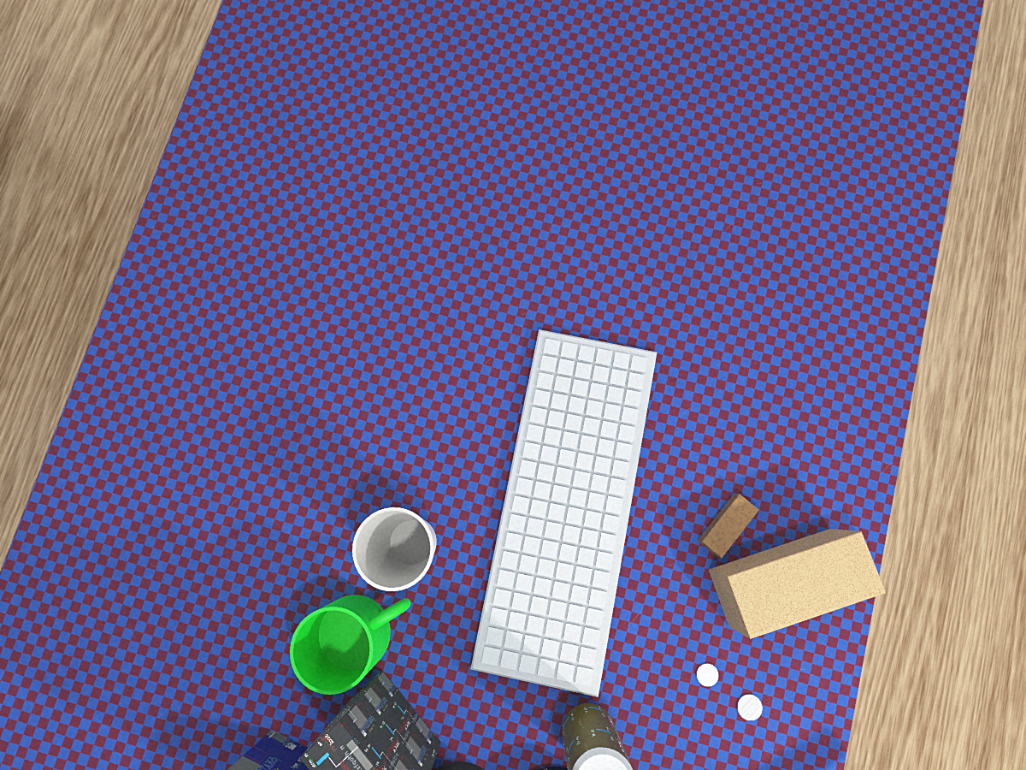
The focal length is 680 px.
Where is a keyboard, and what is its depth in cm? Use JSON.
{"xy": [565, 514], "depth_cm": 70.8}
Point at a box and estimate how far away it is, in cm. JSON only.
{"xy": [728, 525], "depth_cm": 69.8}
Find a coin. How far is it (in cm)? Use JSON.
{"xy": [707, 674], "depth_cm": 69.1}
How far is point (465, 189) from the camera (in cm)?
78.6
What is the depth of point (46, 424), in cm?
150.2
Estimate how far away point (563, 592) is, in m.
0.692
